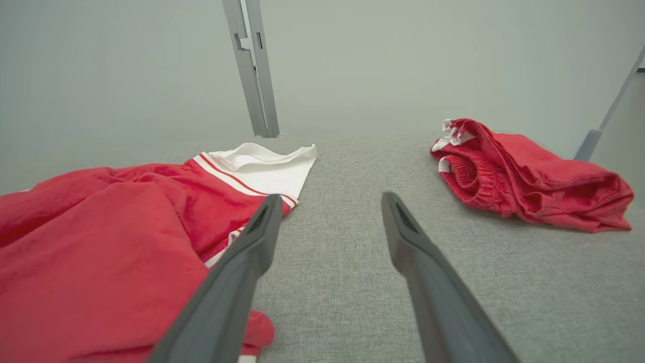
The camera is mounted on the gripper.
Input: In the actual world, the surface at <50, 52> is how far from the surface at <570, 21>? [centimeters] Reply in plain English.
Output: Just about 128.0 cm.
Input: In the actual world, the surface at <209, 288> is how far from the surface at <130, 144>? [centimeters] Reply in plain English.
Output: Just about 89.0 cm.
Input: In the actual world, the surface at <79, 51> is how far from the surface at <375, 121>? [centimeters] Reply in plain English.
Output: Just about 78.6 cm.
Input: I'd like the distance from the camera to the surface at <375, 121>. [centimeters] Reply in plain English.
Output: The surface at <375, 121> sits about 69.6 cm away.
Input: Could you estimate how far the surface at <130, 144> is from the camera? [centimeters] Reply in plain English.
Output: It's about 74.7 cm away.
